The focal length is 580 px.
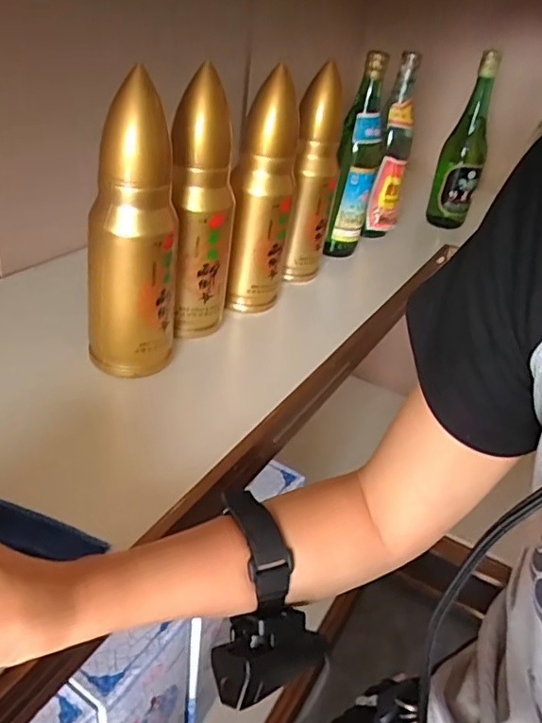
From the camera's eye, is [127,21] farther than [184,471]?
No

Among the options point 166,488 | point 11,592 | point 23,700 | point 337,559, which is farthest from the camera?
point 166,488

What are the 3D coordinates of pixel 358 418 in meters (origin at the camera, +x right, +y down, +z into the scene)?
(0.199, 0.130, 1.324)

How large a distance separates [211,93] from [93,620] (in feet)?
1.349

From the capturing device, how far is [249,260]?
2.013 ft

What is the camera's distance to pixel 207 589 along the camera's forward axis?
1.084ft

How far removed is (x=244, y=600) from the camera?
0.340 metres

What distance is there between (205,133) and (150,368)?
0.715 ft

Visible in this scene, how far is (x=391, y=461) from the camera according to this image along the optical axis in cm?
35.7

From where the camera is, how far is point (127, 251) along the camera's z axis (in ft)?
1.491

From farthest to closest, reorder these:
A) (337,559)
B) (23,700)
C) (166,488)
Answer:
1. (166,488)
2. (337,559)
3. (23,700)

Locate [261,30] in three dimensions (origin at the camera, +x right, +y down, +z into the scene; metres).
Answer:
(-0.016, -0.543, 0.953)

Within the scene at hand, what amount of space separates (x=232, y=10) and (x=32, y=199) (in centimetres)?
42.8

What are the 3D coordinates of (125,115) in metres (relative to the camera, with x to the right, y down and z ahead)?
(-0.105, -0.177, 0.419)

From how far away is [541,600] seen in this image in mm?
252

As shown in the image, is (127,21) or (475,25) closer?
(127,21)

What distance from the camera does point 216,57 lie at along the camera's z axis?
0.897m

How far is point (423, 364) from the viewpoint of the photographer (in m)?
0.319

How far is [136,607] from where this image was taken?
311mm

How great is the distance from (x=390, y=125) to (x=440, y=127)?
0.588 m

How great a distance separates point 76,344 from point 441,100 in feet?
3.344

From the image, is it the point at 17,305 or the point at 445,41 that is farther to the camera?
the point at 445,41

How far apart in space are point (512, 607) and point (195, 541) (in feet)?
0.574
